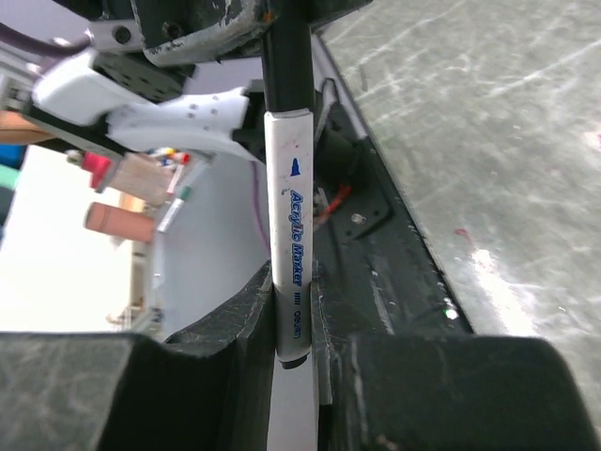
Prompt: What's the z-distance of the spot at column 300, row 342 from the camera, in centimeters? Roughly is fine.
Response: 12 cm

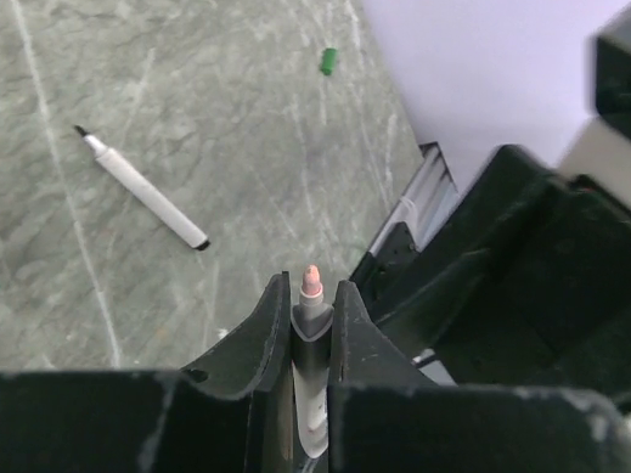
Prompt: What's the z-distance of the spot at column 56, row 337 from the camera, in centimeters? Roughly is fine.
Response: 26 cm

